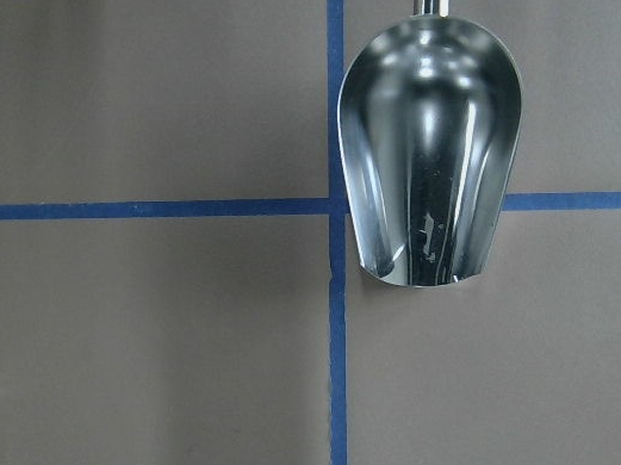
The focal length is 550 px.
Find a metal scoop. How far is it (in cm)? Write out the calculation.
Position in the image: (429, 149)
Edges: (337, 122), (520, 122)
Size in pixels = 520 − 337 = 183 px
Actual size ≈ 9.6 cm
Depth = focal length × actual size / size in pixels = 550 × 9.6 / 183 = 28.9 cm
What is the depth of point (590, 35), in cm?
32.6
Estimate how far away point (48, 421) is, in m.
0.355
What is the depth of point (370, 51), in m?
0.288
